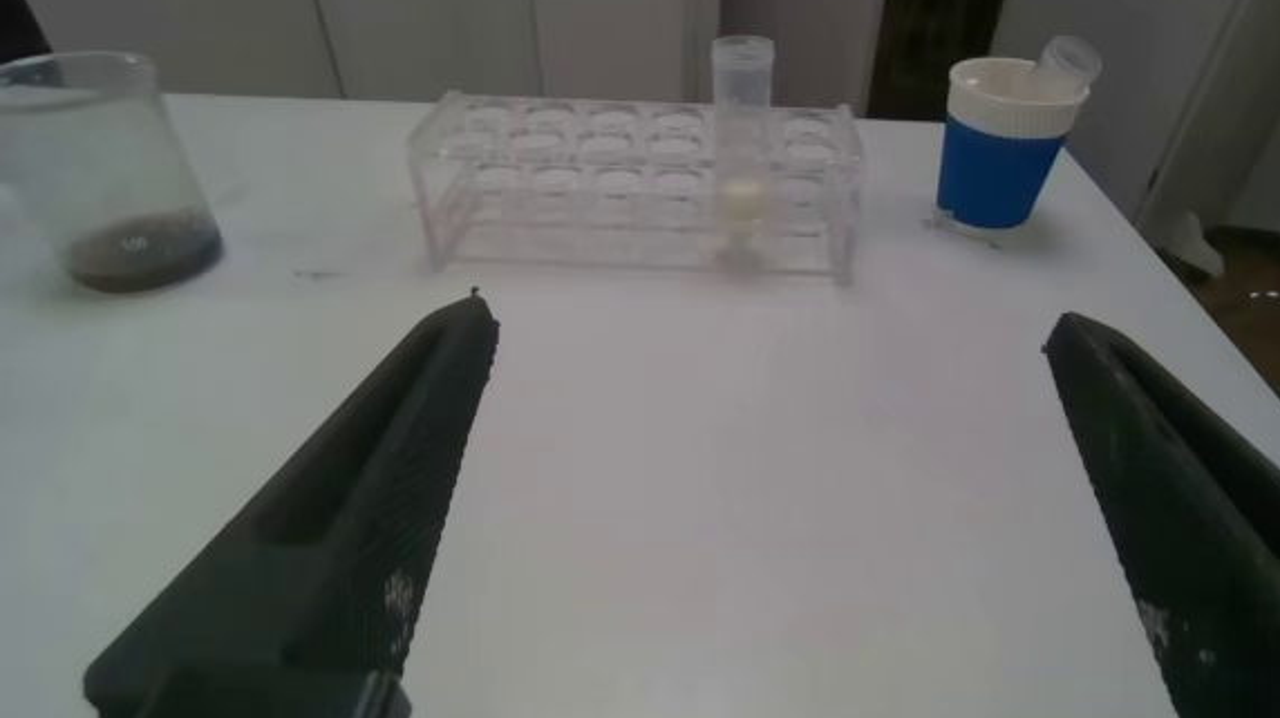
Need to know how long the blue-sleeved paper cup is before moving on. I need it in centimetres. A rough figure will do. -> 10 cm
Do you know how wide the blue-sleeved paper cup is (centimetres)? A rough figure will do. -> 7 cm
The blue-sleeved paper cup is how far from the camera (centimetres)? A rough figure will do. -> 40 cm
